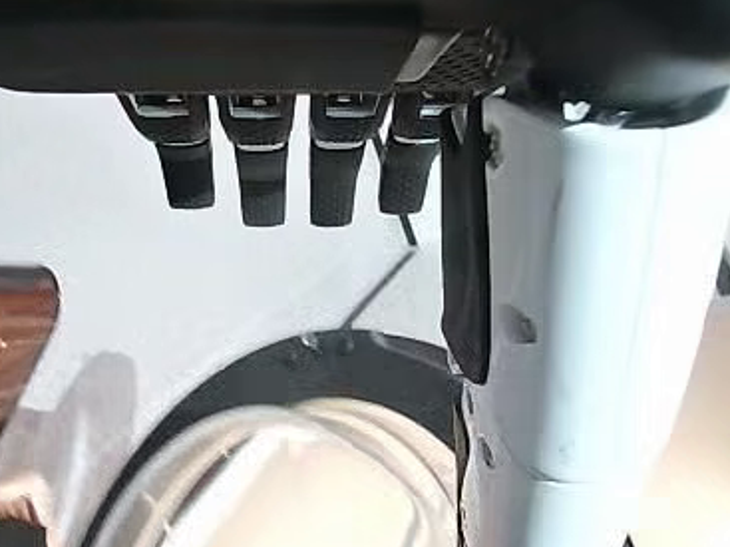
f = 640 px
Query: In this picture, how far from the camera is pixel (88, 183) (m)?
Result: 0.82 m
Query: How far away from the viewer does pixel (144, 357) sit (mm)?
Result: 862 mm
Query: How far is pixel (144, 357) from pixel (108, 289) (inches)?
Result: 4 in
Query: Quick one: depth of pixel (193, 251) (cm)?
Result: 98 cm
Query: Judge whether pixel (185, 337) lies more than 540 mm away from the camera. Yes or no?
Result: yes
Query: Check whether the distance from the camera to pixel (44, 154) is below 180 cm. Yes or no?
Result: yes
